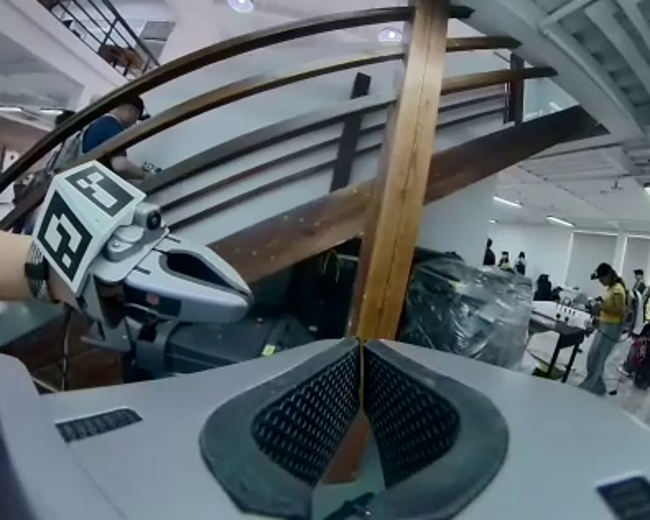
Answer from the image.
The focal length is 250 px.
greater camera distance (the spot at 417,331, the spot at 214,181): The spot at 214,181.
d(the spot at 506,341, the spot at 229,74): 9.4 feet.
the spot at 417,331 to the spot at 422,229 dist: 4.2 feet.
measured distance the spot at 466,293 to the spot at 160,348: 4.2 feet.
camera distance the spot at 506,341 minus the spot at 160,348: 1.1 feet.
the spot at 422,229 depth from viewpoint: 7.6 feet.
